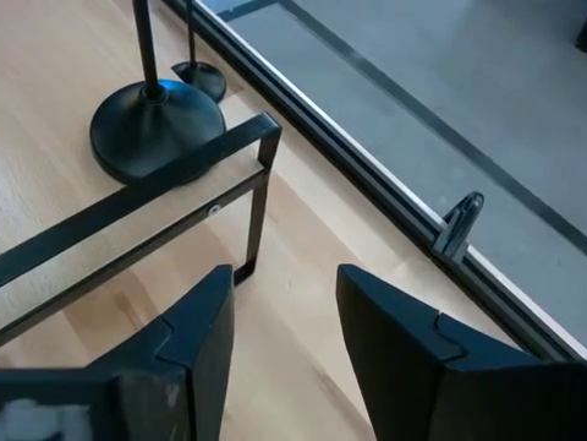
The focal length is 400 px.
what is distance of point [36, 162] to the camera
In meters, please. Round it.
Depth: 0.18 meters.

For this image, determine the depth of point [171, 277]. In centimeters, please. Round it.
That's 32 centimeters.

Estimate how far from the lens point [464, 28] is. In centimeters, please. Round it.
It's 206 centimeters away.

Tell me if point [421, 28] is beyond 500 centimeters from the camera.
No.

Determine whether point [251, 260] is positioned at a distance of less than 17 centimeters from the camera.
No.

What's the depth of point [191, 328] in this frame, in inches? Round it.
It's about 3 inches away.

